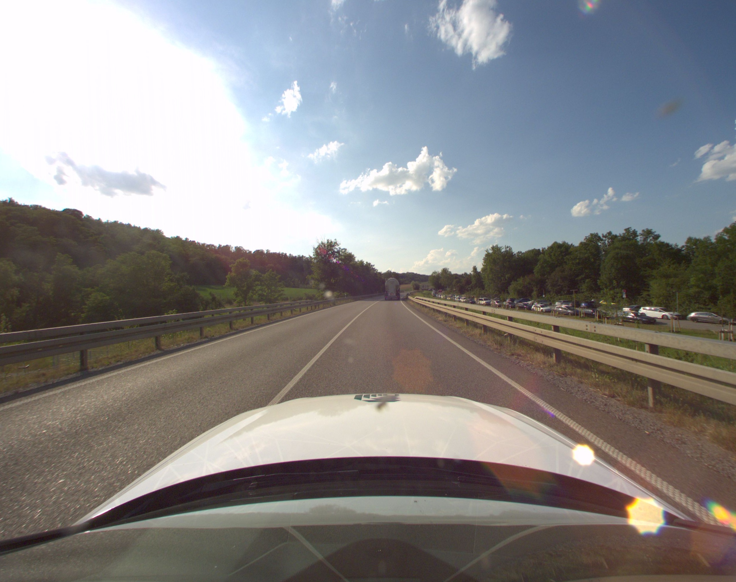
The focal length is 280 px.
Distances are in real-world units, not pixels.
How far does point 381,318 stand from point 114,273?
327 ft

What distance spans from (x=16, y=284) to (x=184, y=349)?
387 ft

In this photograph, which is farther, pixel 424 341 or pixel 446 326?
pixel 446 326

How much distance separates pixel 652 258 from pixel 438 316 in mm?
78478

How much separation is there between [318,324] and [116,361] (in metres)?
7.18

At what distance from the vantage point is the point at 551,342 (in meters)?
5.35

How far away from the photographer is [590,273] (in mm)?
72830

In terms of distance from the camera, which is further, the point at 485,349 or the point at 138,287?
the point at 138,287

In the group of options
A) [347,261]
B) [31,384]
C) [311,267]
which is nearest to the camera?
[31,384]

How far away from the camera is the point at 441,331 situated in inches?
395

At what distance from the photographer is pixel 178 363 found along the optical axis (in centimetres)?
595

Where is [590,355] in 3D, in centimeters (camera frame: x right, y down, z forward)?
(343, 102, 434)

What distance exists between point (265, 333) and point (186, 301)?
8014 centimetres

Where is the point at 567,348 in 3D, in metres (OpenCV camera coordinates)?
(3.46, 1.04, 4.90)

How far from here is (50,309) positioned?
7539cm

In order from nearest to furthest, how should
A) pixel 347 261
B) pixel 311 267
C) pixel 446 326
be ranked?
pixel 446 326 < pixel 311 267 < pixel 347 261

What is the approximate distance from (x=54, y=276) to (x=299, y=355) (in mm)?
112813

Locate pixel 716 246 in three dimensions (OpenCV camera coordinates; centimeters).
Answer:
(5525, -674, 4427)

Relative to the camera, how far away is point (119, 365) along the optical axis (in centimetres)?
584

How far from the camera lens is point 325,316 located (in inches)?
670

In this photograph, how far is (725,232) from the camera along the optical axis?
42.2 m

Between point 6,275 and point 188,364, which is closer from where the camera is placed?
point 188,364

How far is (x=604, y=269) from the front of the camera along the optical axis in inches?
2655
